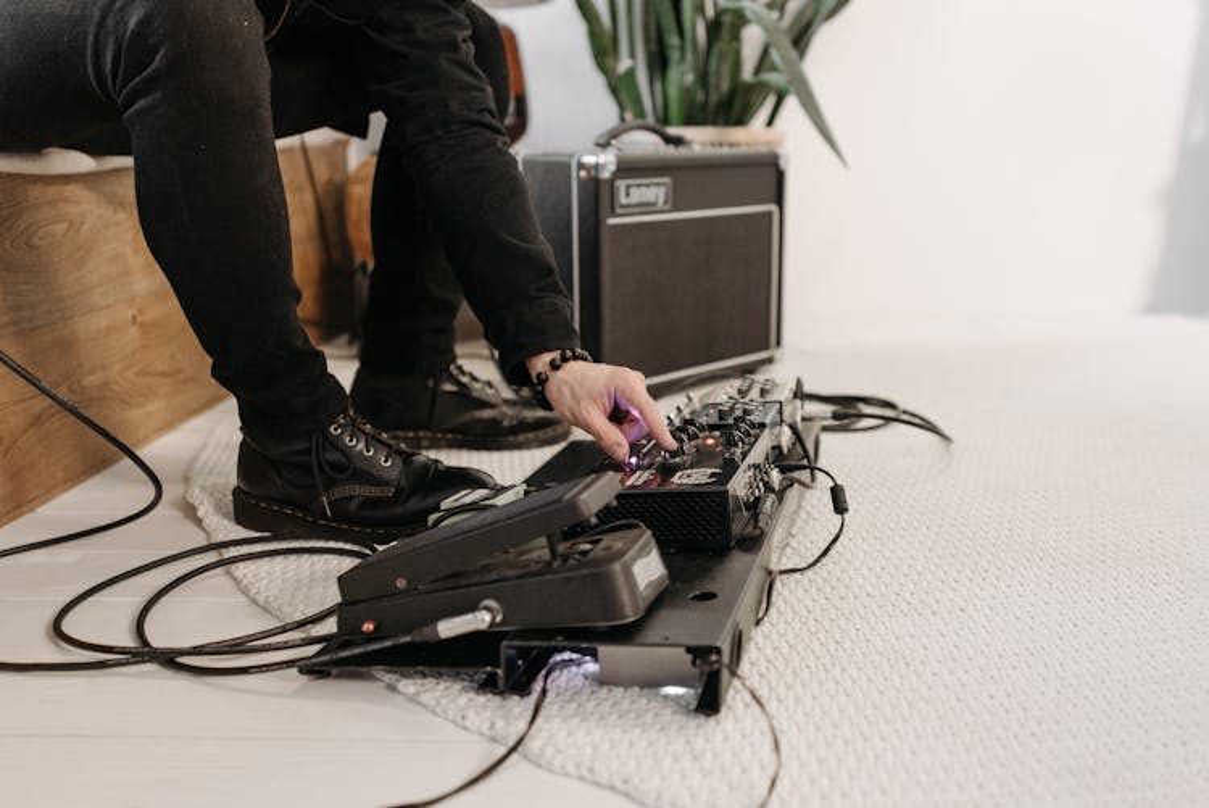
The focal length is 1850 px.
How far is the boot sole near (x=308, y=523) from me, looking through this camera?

206 cm

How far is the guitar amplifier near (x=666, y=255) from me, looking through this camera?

285 cm

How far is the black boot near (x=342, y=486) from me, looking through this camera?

203 cm

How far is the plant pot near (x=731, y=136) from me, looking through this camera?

328 cm

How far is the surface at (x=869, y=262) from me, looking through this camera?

385 cm

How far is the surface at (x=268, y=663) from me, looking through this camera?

176 cm

